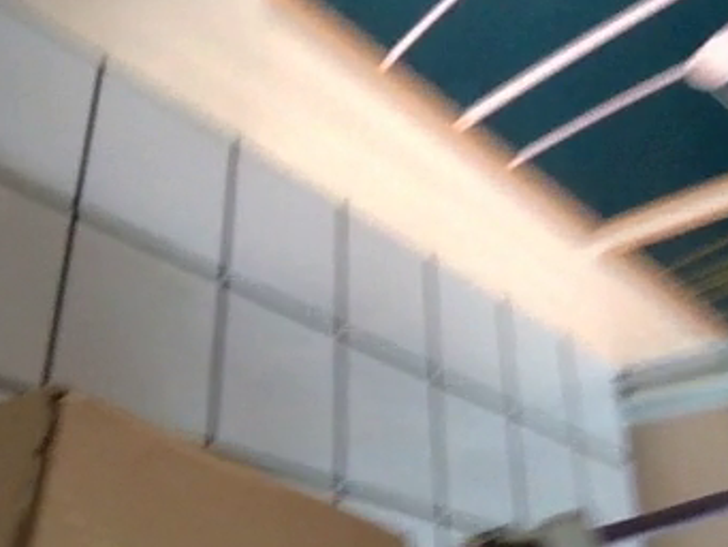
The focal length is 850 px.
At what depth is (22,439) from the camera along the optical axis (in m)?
0.191

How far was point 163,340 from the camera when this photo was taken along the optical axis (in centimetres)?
43.4

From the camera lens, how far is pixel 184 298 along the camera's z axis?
1.494ft

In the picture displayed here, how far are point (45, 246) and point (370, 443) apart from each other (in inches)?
9.62

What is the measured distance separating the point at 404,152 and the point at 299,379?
0.520ft

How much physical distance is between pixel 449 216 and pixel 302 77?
0.178m

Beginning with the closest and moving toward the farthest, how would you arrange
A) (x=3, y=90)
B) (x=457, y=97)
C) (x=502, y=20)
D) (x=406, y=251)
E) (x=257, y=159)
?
(x=3, y=90) → (x=502, y=20) → (x=457, y=97) → (x=257, y=159) → (x=406, y=251)

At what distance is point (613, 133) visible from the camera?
0.535m

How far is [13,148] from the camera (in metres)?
0.398

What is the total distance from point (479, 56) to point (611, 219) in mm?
204

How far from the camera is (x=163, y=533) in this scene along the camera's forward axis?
0.669ft

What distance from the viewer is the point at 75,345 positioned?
1.284ft

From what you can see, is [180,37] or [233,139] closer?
[180,37]

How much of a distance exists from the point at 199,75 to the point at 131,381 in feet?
0.591

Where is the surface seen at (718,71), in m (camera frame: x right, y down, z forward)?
(0.193, -0.111, 0.490)

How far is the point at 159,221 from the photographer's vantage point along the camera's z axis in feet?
1.502

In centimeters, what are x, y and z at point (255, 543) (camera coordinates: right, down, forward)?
(-3.0, 7.5, 23.1)

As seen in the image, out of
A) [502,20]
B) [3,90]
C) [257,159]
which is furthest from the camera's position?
[257,159]

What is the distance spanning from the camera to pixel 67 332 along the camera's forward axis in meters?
0.389

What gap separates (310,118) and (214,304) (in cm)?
12.9

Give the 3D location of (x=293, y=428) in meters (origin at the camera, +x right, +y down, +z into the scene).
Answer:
(-0.041, 0.090, 0.488)

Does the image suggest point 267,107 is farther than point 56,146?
Yes
